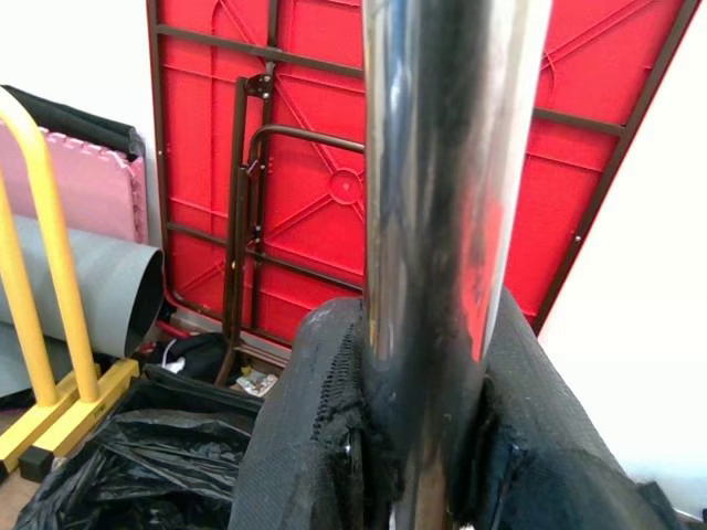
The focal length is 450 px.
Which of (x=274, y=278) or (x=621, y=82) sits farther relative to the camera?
(x=274, y=278)

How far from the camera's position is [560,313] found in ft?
3.012

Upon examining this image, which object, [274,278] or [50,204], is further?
[274,278]

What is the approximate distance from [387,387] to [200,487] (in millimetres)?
747

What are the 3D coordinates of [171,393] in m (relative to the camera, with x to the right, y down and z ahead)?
(-0.332, 0.248, 0.823)

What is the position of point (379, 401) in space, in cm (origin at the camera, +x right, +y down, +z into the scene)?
(0.4, 2.0, 6.2)

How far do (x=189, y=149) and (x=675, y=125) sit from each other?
91.3 cm

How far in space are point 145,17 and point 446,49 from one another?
43.73 inches

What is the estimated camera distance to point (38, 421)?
3.298ft

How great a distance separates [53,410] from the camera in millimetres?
1033

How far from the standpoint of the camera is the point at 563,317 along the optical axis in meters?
0.921

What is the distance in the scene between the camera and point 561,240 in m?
0.796

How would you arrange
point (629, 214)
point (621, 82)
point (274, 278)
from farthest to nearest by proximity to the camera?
point (274, 278) > point (629, 214) > point (621, 82)

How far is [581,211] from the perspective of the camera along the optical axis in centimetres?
76.6

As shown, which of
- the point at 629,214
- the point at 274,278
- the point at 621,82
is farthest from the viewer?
the point at 274,278

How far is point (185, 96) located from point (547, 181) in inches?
28.59

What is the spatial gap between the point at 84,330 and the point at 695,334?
1.241 m

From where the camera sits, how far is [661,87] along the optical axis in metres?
0.700

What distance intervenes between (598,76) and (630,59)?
0.044m

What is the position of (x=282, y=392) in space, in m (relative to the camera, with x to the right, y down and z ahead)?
(-0.010, 0.020, 0.065)

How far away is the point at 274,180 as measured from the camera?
3.058 ft

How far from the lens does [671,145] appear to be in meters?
0.739
